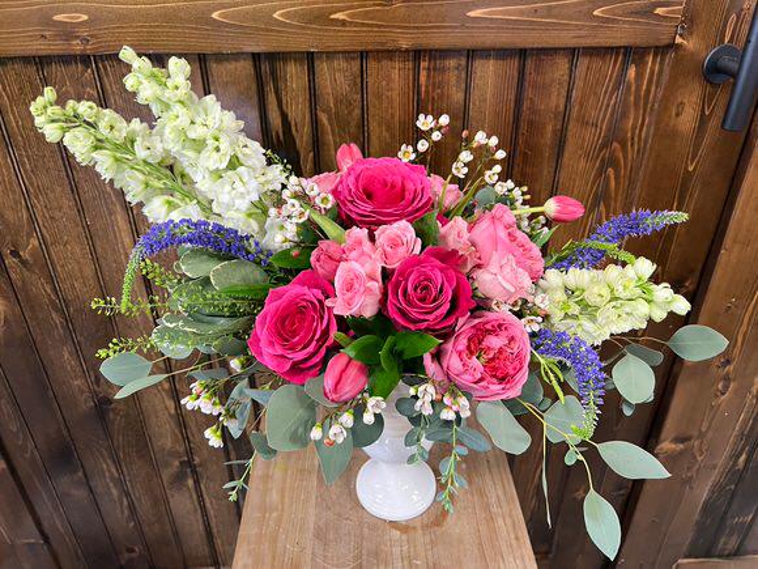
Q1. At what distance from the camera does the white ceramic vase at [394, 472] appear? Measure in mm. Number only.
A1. 802

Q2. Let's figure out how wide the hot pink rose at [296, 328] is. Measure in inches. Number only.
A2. 3.1

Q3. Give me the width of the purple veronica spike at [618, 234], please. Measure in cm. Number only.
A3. 2.1

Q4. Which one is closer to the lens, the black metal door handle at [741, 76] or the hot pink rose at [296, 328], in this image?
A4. hot pink rose

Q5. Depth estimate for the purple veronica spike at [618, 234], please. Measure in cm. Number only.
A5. 70.3

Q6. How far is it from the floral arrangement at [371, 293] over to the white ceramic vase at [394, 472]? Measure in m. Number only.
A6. 0.253

